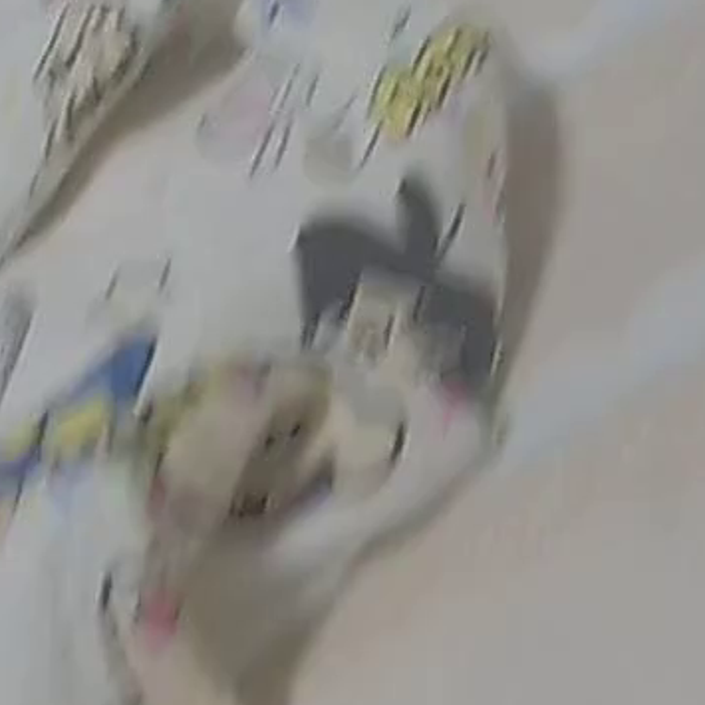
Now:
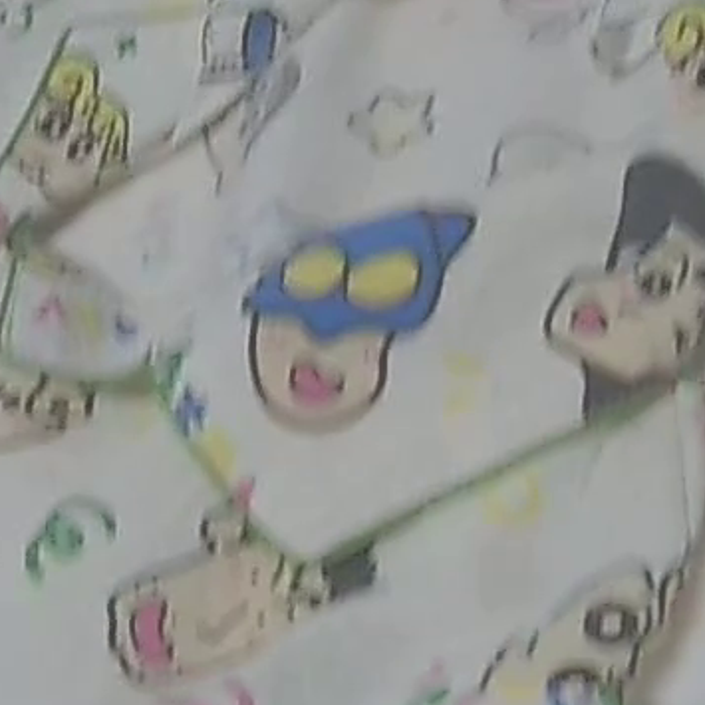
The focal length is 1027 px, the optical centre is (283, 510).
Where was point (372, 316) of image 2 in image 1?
moved
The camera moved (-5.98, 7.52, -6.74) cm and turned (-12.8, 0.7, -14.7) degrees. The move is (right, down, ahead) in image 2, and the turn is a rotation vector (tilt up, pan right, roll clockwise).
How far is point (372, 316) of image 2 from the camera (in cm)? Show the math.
Same point in image 1: it moved, so can't triangulate
Depth by eye ≈ 21.3 cm
